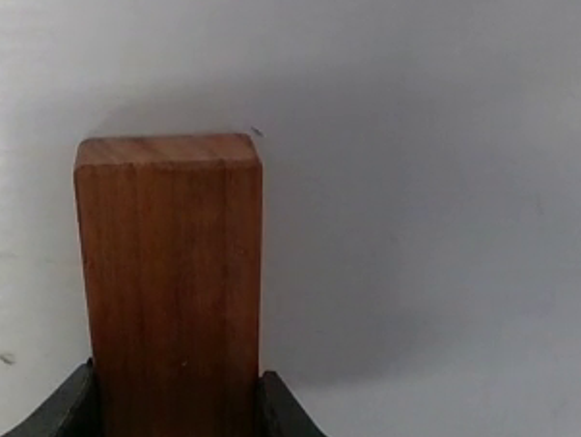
(1) Is the point at column 120, row 58 nearer to the camera than the point at column 485, row 300, or the other way round?
Solution: the point at column 120, row 58
(2) How far does the camera sit from the point at column 20, row 109? A rough figure will do.
Solution: about 5 inches
(3) From this vantage point, how far off is the point at column 72, row 2? A rough figure will do.
Solution: about 5 inches
(4) Guess how far the point at column 387, row 22 is from the lens. A rough figure will do.
Solution: about 5 inches
(5) Compute the norm of the vector from the point at column 485, row 300 to the point at column 238, row 374. A rough figure will do.
Solution: about 2 inches
(6) what depth is the point at column 224, row 267 at
A rough figure will do.
Solution: about 5 inches
